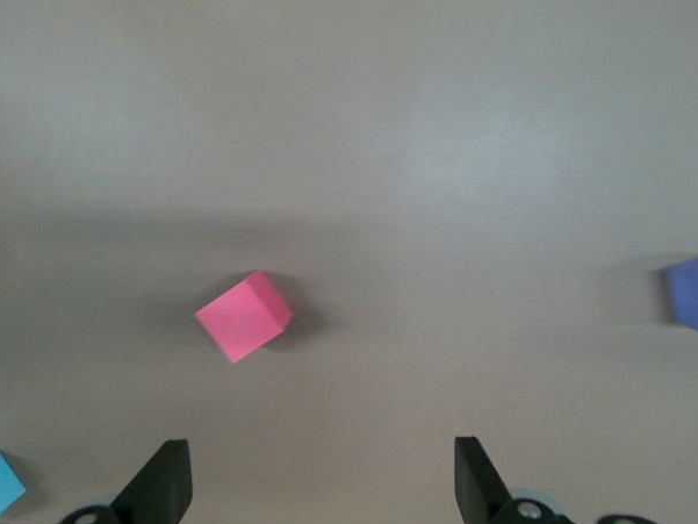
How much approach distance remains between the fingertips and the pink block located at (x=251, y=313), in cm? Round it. Roughly 25 cm.
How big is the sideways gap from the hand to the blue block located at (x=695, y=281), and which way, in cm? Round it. Just about 33 cm right.
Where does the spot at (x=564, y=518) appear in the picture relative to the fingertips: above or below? In the picture, the spot at (x=564, y=518) is below the fingertips.
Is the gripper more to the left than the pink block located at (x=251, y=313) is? Nope
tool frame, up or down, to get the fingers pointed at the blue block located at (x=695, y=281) Shift up.
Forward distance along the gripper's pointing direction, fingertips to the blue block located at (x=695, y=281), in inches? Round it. That'd be 10 in.
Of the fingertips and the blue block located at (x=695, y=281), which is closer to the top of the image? The blue block located at (x=695, y=281) is nearer the top of the image than the fingertips.
